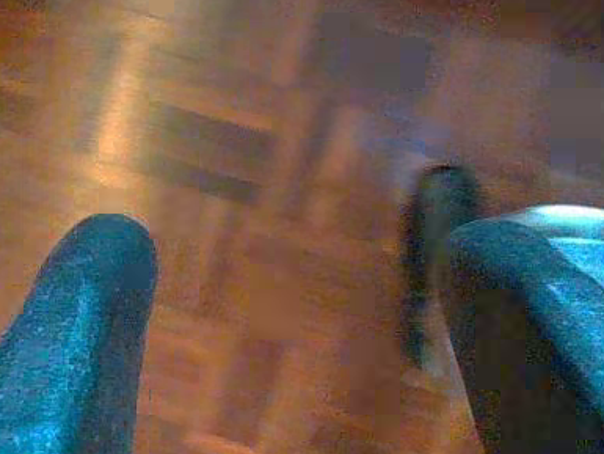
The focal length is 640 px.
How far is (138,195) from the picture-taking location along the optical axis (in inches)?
25.57

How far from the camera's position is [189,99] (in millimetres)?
632

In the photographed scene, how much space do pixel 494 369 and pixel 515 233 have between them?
21mm

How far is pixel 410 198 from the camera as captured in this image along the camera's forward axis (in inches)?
25.43

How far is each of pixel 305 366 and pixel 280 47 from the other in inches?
13.14

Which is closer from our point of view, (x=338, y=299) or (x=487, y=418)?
(x=487, y=418)

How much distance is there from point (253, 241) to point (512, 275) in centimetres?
57.4

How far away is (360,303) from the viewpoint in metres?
0.666

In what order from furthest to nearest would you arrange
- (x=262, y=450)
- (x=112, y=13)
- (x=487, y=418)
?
1. (x=262, y=450)
2. (x=112, y=13)
3. (x=487, y=418)

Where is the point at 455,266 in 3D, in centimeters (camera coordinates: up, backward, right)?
(-0.6, -10.5, 2.5)

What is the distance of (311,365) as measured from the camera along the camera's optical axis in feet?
2.230

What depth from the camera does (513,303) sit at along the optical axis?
0.270 feet

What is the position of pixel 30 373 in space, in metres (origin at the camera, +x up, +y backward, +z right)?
(-0.014, -0.059, -0.026)

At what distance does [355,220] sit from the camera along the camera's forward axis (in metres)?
0.651

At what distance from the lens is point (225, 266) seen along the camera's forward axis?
0.659 meters

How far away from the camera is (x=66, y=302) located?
0.069m

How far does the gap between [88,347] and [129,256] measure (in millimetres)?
25

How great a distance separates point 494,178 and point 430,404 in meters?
0.249

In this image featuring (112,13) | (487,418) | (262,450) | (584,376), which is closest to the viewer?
(584,376)

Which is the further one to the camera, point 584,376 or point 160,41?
point 160,41

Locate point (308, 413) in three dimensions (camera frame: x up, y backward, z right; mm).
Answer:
(-204, -692, 6)

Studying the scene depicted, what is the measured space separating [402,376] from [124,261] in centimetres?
63.0

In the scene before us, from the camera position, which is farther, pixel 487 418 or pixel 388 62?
pixel 388 62
